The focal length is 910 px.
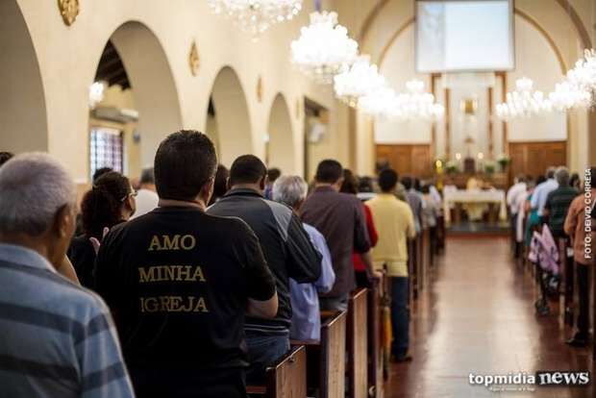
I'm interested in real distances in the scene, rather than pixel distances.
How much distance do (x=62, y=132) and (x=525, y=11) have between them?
13.4 metres

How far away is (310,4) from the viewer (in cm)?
1927

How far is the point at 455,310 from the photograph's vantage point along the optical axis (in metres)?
11.9

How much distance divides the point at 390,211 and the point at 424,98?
15.4 metres

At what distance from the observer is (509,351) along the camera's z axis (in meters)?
9.02

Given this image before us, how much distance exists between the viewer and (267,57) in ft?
51.5

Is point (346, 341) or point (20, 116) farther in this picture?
point (20, 116)

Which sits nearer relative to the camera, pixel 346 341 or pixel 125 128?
pixel 346 341

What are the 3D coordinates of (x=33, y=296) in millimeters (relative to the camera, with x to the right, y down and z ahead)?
(-634, 234, 2178)

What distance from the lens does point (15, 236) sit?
7.40 ft

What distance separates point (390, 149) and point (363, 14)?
31.4 ft

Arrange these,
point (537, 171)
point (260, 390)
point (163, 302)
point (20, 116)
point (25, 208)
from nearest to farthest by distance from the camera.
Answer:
point (25, 208), point (163, 302), point (260, 390), point (20, 116), point (537, 171)

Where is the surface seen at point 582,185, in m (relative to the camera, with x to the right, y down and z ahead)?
(3.42, -0.17, 10.95)

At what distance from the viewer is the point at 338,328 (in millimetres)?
5164

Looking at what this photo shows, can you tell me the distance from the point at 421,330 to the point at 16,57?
5.55 metres

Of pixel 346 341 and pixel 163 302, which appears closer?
pixel 163 302

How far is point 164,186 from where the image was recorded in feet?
10.5

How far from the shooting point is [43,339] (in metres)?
2.16

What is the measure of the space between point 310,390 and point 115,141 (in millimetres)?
15269

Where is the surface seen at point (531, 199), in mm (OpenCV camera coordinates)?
(3984, 8, 15547)

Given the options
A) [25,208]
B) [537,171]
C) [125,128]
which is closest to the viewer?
[25,208]

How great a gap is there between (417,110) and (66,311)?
22642 millimetres

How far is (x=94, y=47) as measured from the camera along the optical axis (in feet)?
27.5
